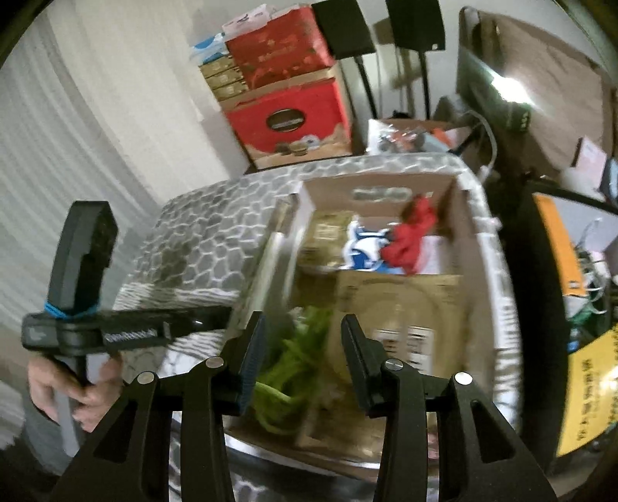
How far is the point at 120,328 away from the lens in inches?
3.87

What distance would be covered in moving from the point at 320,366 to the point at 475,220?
17.0cm

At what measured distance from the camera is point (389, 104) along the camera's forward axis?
865 mm

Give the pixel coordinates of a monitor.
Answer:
(498, 99)

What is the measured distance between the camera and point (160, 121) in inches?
17.38

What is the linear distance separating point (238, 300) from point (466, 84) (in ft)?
3.516

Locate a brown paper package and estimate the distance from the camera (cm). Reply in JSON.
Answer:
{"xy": [405, 304], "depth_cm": 13.9}

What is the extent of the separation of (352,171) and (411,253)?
183 millimetres

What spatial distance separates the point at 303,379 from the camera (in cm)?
14.5

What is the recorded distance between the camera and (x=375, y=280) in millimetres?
157

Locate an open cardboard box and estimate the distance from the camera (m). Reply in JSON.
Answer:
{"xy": [382, 185], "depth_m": 0.230}

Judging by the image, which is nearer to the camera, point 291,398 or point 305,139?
point 291,398

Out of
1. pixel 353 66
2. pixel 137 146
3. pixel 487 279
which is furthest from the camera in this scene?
pixel 353 66

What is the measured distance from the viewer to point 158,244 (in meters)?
0.396

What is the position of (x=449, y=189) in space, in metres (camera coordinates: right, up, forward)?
(0.148, 0.069, 0.205)

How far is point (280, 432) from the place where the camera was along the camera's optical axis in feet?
0.402

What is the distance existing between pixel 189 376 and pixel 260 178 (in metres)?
0.370

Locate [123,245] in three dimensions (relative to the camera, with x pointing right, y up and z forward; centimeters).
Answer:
(-49.2, 2.7, 50.2)

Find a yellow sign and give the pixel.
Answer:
[591,390]

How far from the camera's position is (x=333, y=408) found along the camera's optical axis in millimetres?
117

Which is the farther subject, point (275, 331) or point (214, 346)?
point (214, 346)
